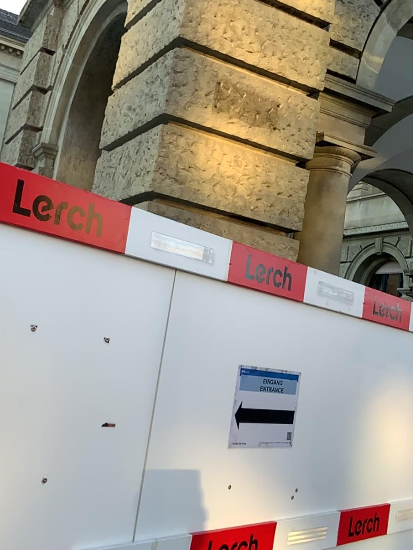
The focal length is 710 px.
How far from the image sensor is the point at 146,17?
16.0 ft

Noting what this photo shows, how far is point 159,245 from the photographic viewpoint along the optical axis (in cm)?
220

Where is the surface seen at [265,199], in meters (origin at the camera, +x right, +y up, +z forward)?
(0.39, 0.51, 4.73)

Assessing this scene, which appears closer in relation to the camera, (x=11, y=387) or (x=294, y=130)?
(x=11, y=387)

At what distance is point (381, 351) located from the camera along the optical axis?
3.42 meters

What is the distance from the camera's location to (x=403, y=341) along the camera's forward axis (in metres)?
3.59

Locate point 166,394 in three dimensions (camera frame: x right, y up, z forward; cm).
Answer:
(-13, -38, 229)

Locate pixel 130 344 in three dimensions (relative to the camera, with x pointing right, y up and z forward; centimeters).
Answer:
(-23, -21, 215)

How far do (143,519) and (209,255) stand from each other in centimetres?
86

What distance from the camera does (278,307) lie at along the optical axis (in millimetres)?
2728

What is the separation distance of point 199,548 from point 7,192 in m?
1.41

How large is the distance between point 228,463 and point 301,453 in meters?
0.47

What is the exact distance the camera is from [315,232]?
4.96 m

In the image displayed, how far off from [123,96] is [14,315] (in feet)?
10.4

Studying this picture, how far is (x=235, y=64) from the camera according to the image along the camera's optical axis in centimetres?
463

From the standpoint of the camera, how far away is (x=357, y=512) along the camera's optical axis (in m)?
3.31

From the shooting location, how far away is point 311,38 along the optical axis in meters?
4.94

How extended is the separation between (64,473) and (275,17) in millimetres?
3744

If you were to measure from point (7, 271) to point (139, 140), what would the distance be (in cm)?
280
